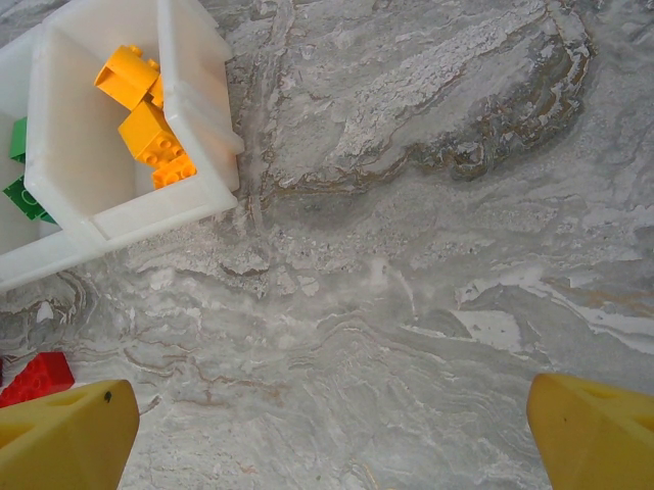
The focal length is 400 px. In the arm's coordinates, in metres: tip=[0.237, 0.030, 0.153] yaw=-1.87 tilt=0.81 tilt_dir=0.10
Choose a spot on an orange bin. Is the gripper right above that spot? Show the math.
Orange bin: pixel (193, 61)
Spot straight below the gripper: (431, 376)
Offset right in the image: about -0.130 m
Offset up in the image: about 0.207 m
Image right, in the arm's axes = (cos(yaw), sin(yaw)) = (cos(-1.87), sin(-1.87)) = (-0.295, -0.956)
Image up, in the arm's axes = (-sin(yaw), cos(yaw)) = (0.956, -0.295)
Move = offset right * image right + offset up * image up = -0.130 * (-0.295, -0.956) + 0.207 * (0.956, -0.295) = (0.236, 0.063) m
Target = tip + move = (0.237, 0.030) + (0.236, 0.063) = (0.473, 0.093) m
Length of the move = sqrt(0.236^2 + 0.063^2) = 0.244 m
Lined up (within 0.02 m)? 0.244 >= 0.02, so no
